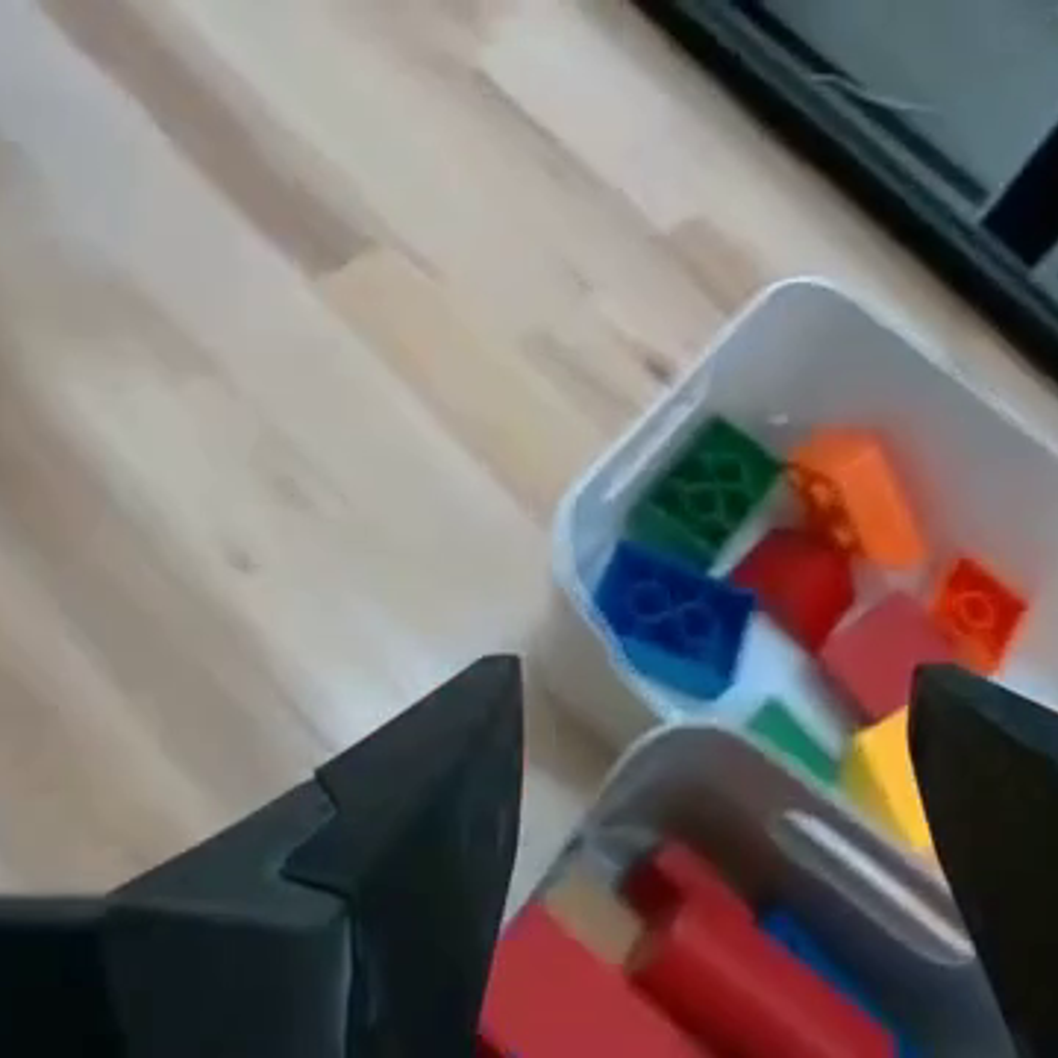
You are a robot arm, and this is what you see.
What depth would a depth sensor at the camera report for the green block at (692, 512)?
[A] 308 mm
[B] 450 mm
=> A
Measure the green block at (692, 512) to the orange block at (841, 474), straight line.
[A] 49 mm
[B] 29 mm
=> A
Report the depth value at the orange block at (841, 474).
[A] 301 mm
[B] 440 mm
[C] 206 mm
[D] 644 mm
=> A
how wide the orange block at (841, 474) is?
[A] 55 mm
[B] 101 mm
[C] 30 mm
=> C
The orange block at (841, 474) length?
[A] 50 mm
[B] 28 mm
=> A
